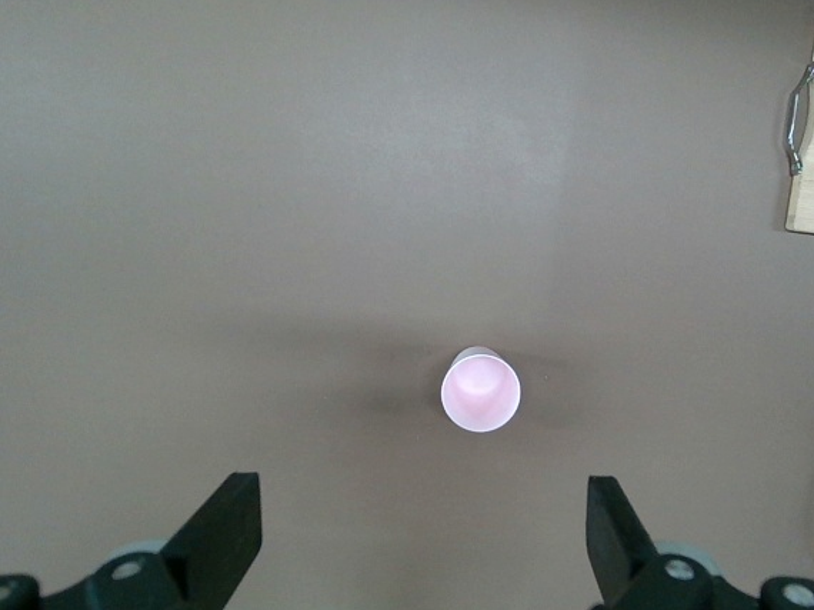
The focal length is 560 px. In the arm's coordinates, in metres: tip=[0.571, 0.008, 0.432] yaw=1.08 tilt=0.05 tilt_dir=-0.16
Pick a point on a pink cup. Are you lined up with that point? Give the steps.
Pink cup: at (480, 387)
Spot straight below the gripper: (446, 283)
Error right in the picture ≈ 0.034 m
Error up in the picture ≈ -0.106 m
Picture right, in the arm's axes = (cos(yaw), sin(yaw)) = (cos(1.08), sin(1.08)) = (0.471, 0.882)
Picture up, in the arm's axes = (-sin(yaw), cos(yaw)) = (-0.882, 0.471)
Move = error right · picture right + error up · picture up = 0.034 · (0.471, 0.882) + (-0.106) · (-0.882, 0.471) = (0.110, -0.020) m
New position = tip + move = (0.571, 0.008) + (0.110, -0.020) = (0.681, -0.012) m
Distance to move = √(0.110² + (-0.020)²) = 0.112 m
Lined up (within 0.02 m)? 0.112 ≥ 0.02, so no
